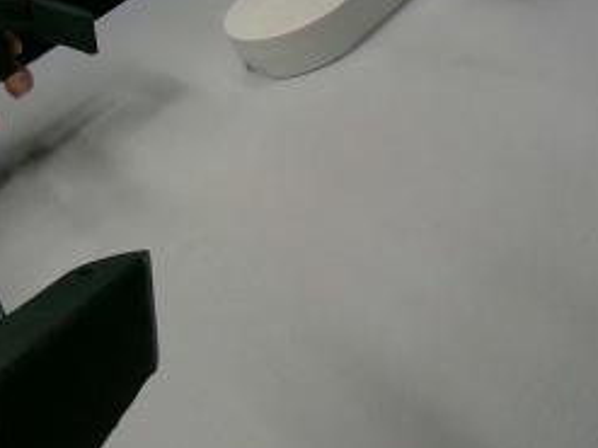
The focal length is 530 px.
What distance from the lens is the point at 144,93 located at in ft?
1.352

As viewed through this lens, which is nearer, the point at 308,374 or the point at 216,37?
the point at 308,374

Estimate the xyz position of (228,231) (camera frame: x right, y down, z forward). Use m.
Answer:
(-0.034, 0.004, 0.267)

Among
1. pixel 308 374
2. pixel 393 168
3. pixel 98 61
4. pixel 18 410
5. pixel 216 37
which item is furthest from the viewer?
pixel 98 61

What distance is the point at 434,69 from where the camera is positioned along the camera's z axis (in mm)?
285

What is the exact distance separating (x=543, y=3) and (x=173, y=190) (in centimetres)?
23.6

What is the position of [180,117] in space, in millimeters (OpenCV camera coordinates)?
(-78, -72, 363)

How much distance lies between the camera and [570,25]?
10.37 inches

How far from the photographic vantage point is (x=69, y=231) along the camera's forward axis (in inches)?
12.88

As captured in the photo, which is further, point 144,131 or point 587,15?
point 144,131

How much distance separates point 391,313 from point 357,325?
0.014 meters

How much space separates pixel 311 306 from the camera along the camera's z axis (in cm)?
21.6

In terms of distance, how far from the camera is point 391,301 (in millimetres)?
201

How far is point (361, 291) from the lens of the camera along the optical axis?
0.689 ft

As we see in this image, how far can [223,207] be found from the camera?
281 mm

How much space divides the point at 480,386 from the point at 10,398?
0.142m

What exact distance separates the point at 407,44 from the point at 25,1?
0.233m

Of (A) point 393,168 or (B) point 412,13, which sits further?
(B) point 412,13

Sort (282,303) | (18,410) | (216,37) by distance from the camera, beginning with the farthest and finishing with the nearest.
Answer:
(216,37) → (282,303) → (18,410)

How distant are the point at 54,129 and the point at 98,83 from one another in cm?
5.6

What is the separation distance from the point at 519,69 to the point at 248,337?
18.7cm

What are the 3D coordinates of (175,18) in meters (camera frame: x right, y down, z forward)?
(-0.110, -0.186, 0.490)

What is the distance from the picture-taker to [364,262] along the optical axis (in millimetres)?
219
